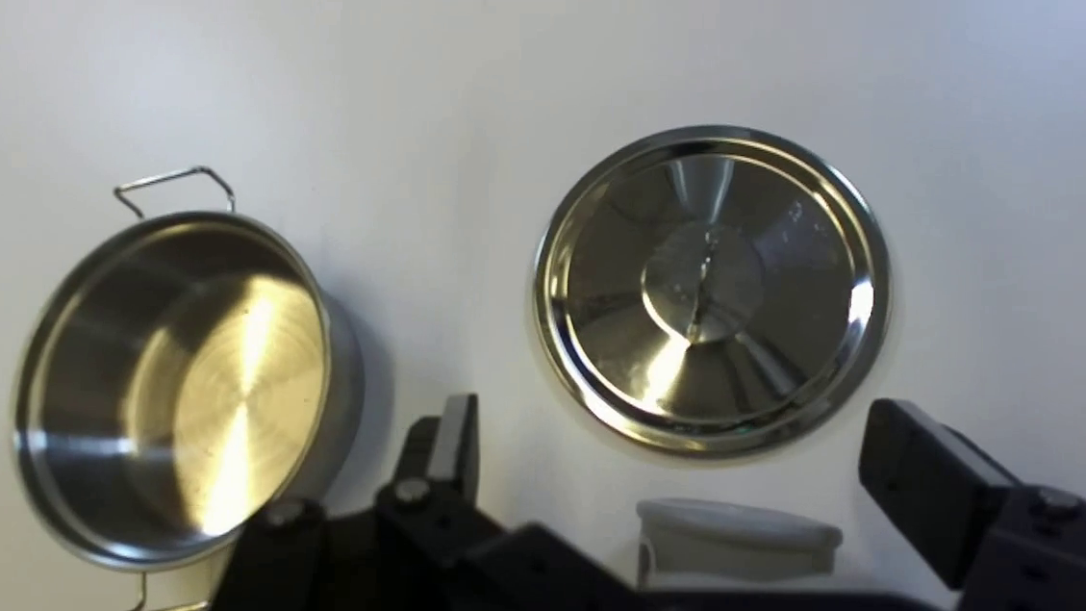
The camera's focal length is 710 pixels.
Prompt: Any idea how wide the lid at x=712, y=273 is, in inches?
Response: 3.9 inches

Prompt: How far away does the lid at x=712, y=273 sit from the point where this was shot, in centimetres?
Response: 20.6 centimetres

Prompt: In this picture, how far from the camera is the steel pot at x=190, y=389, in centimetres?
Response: 23.0 centimetres

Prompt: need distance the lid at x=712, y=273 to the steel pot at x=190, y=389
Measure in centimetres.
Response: 16.9 centimetres

